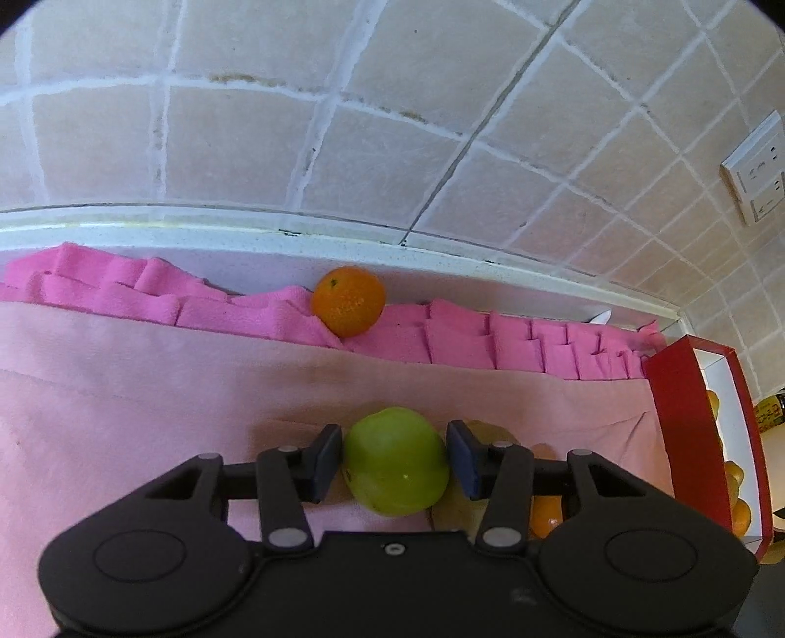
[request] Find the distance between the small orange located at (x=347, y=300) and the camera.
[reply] 19.5 centimeters
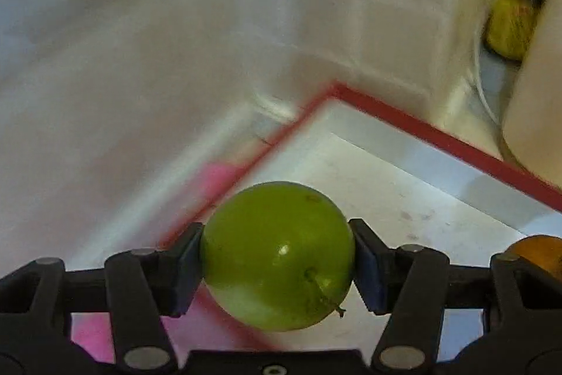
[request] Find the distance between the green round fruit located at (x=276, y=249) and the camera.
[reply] 11.1 centimeters
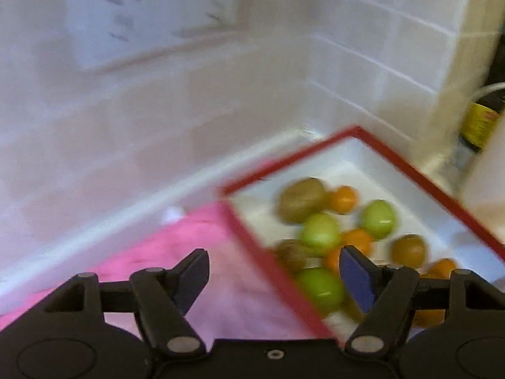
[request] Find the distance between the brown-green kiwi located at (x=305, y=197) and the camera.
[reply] 35.9 centimeters
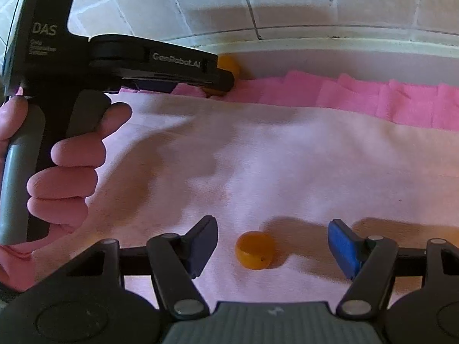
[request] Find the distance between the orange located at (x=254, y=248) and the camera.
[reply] 16.8 centimeters
